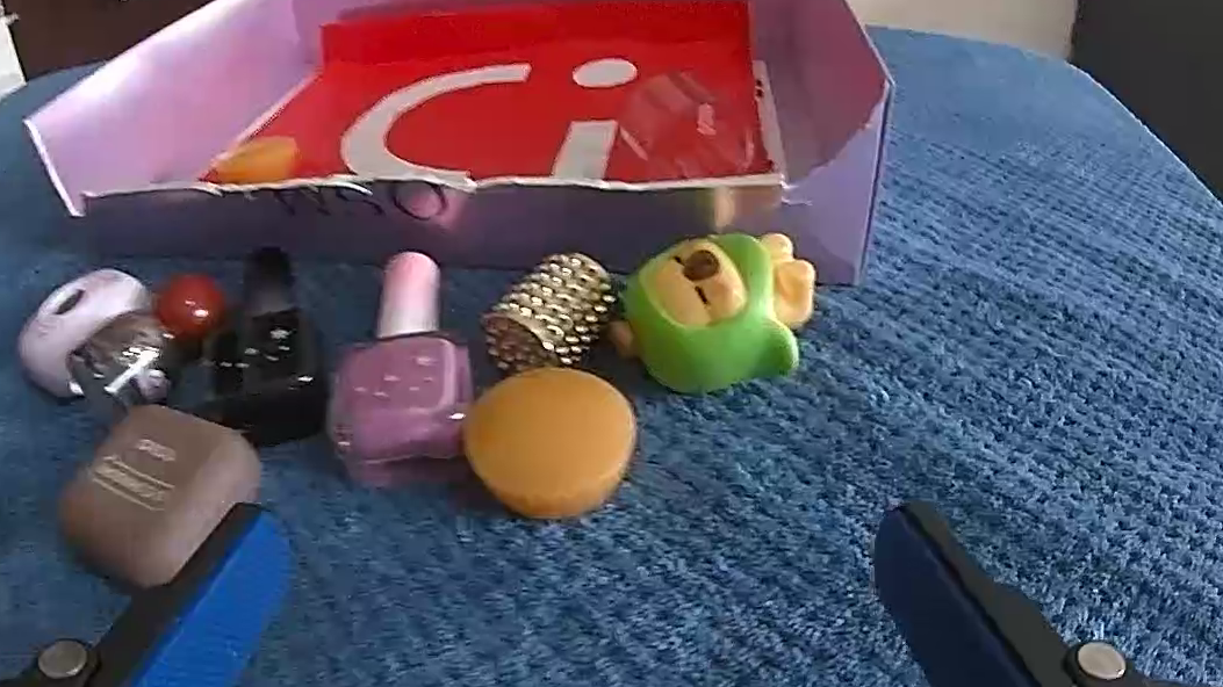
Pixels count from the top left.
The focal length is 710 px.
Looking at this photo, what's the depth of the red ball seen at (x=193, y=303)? 19.8 centimeters.
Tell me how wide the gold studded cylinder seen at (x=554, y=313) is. 2.5 centimeters.
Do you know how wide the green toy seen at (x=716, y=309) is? 4.9 centimeters.
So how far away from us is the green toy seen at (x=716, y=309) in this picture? 16.6 centimeters.
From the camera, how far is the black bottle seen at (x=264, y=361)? 17.6 centimeters.
